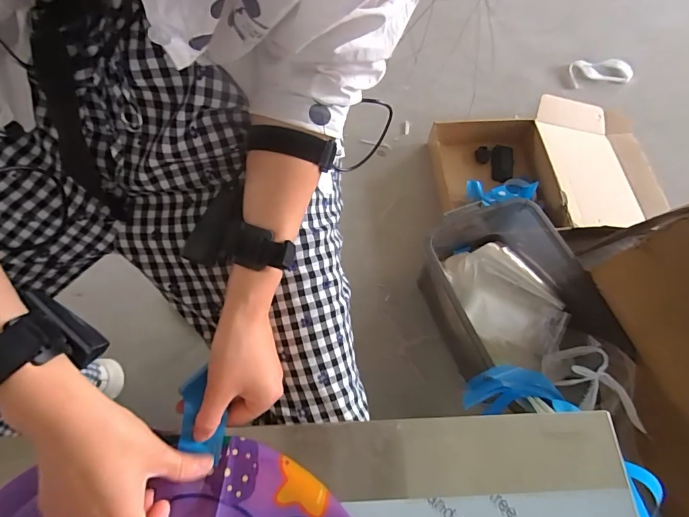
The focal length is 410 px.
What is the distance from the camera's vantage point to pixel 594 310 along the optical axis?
0.75 metres

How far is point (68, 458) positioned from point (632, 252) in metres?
0.78

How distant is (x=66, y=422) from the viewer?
0.27 meters

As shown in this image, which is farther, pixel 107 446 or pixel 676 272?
pixel 676 272

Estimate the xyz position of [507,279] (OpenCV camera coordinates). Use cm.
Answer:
(34.2, 4.4, 85.6)

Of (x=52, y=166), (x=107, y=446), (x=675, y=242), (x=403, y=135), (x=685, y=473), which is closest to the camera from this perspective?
(x=107, y=446)

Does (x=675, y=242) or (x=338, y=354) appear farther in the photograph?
(x=675, y=242)

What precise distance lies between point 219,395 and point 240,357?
0.04m

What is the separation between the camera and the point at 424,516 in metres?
0.35

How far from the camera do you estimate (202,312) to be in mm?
411

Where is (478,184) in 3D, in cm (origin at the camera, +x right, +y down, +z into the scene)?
(32.3, -17.7, 98.2)

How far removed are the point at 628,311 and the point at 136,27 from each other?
0.78 metres

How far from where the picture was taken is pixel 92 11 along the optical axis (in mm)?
304

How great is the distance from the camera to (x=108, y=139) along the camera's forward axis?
370mm

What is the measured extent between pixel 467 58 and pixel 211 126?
3.985 feet

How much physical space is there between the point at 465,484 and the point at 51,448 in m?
0.32

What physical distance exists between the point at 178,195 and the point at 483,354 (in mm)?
533

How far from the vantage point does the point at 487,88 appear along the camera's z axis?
129.4 cm

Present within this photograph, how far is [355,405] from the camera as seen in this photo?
0.41m

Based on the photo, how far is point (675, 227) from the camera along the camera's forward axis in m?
0.58

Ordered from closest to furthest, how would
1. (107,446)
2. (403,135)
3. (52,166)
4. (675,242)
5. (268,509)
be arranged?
(107,446), (268,509), (52,166), (675,242), (403,135)

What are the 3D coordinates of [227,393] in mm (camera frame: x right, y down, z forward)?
(-98, 112, 340)

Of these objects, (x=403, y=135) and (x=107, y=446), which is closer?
(x=107, y=446)
